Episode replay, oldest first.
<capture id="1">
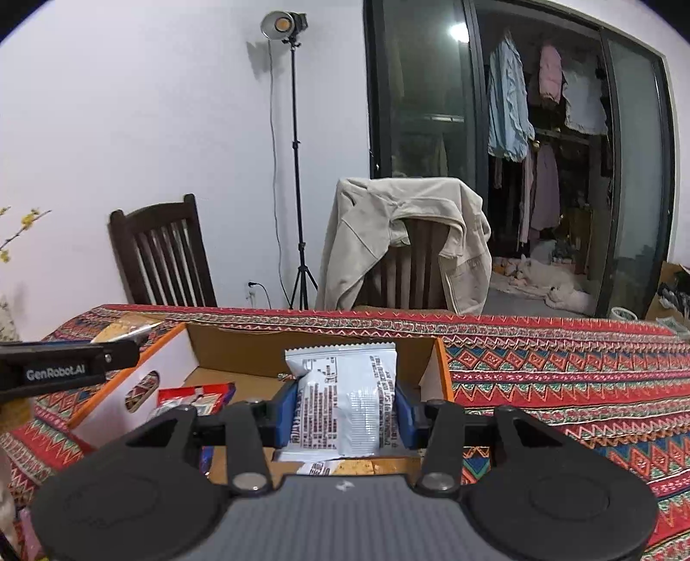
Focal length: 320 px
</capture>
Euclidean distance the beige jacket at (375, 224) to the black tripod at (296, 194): 0.789 m
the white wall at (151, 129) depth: 0.764 m
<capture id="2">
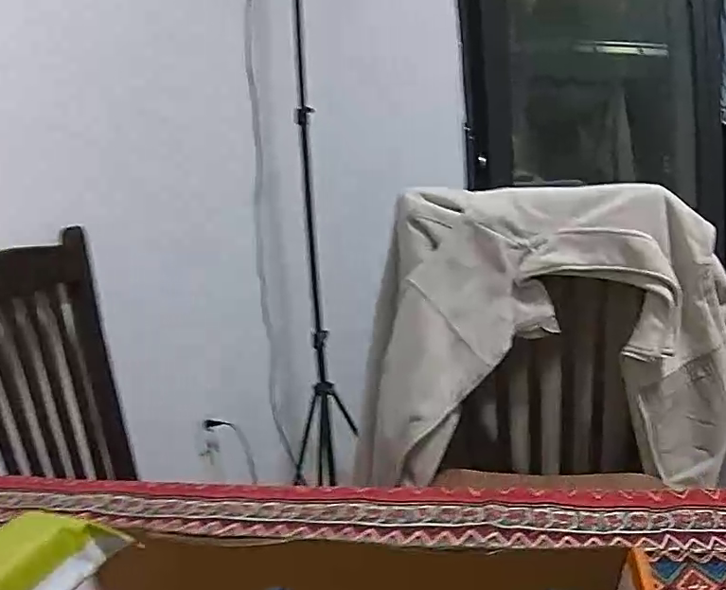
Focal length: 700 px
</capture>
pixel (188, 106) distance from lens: 1.494 m
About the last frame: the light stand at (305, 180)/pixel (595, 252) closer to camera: Pixel (595, 252)
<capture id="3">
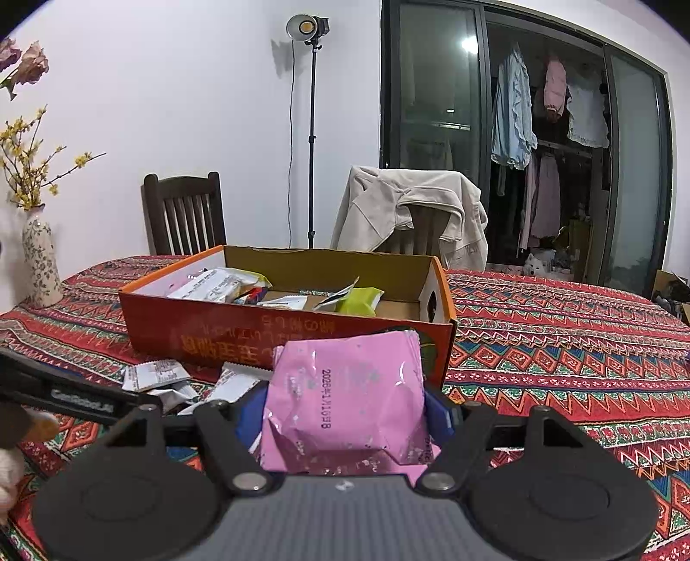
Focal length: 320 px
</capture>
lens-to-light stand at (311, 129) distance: 1.590 m
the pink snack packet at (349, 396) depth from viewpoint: 0.122 m
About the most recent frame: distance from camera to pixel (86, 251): 0.602 m
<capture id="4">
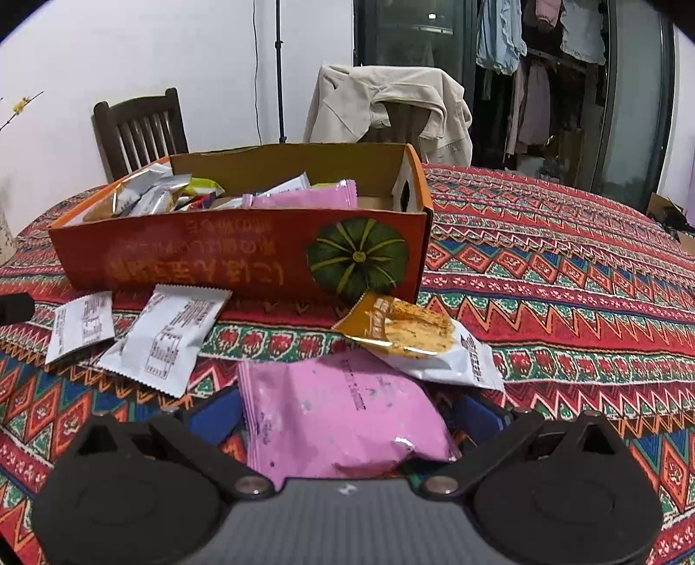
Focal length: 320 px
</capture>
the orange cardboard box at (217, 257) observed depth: 0.191 m
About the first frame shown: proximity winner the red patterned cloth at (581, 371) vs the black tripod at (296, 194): The red patterned cloth
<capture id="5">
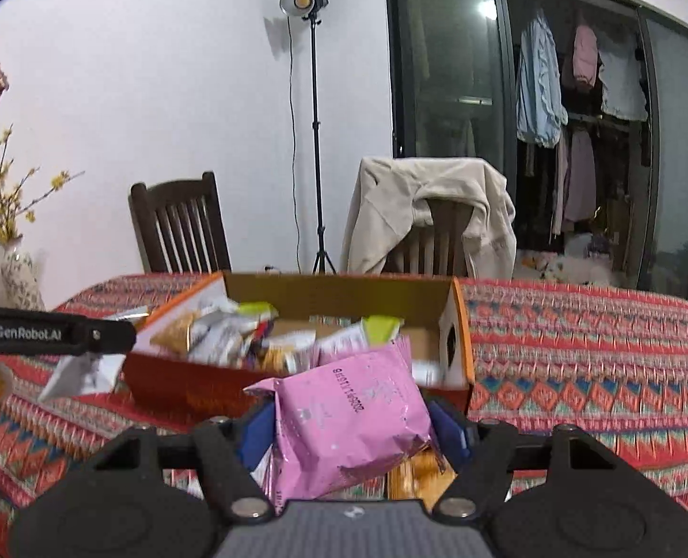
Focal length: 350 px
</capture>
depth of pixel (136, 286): 0.686 m
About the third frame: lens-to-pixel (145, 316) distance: 0.273 m
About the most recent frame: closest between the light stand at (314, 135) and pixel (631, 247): The light stand at (314, 135)
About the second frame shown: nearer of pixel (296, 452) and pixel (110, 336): Pixel (110, 336)
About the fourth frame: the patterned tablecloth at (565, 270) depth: 0.255 m
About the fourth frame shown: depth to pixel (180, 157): 0.360 m
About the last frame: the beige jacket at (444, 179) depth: 1.072 m
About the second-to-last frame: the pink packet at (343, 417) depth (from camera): 0.123 m
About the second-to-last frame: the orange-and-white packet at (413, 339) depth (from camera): 0.147 m
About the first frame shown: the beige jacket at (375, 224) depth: 1.012 m
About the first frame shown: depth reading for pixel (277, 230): 1.689 m
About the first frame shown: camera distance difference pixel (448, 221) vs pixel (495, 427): 0.869 m
